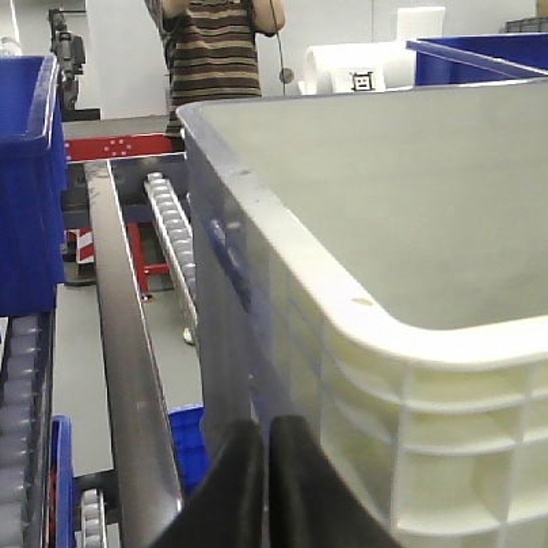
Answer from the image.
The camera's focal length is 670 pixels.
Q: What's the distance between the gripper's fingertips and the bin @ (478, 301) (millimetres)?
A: About 381 millimetres from the bin @ (478, 301).
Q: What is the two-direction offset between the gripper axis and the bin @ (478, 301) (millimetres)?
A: You'd move 154 millimetres to the right and 105 millimetres down.
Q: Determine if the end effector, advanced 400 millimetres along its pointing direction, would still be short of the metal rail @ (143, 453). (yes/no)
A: no
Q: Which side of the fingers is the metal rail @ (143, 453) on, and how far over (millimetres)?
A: Close to 70 millimetres to the left.
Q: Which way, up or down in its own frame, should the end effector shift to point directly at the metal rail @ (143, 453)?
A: It's down in the gripper's frame.
